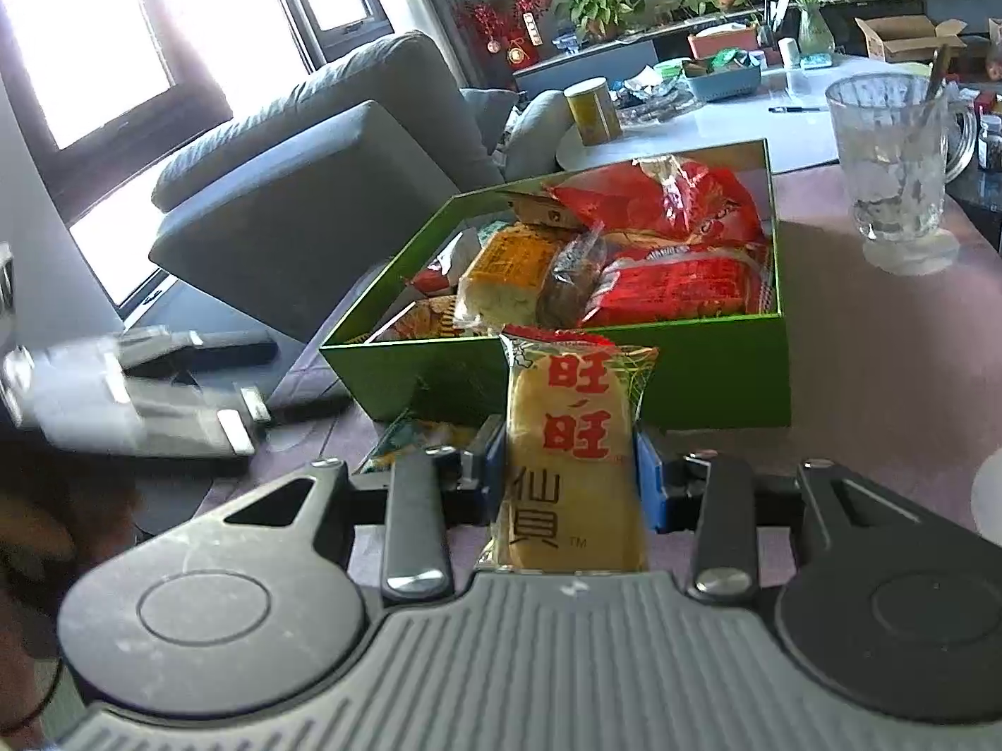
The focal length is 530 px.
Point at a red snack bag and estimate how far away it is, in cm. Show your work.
Position in the image: (691, 281)
Endpoints: (595, 290), (770, 275)
Size in pixels = sqrt((770 - 595)^2 + (290 - 275)^2) = 176 px
Real size: about 9.4 cm
Distance = focal length * real size / size in pixels = 530 * 9.4 / 176 = 28.3 cm
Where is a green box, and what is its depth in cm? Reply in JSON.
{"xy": [723, 370], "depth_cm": 22.1}
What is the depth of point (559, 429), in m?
0.13
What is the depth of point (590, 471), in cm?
12.3
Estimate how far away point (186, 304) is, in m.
1.02
